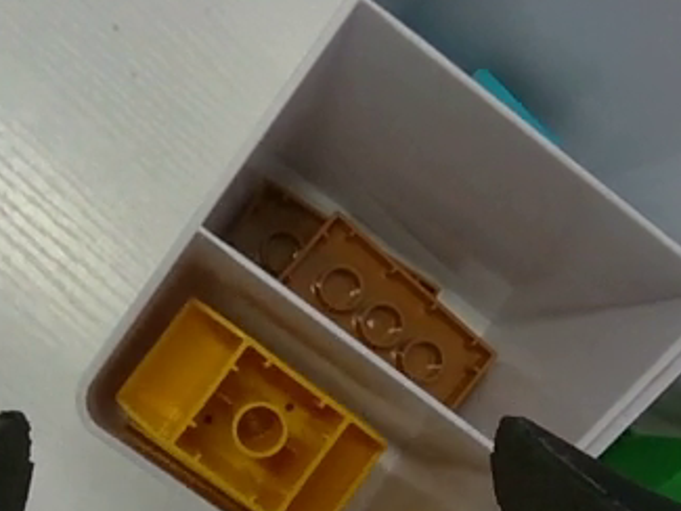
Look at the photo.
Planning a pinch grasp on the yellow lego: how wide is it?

3.2 centimeters

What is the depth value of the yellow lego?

19.4 centimeters

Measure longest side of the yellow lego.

6.2 centimeters

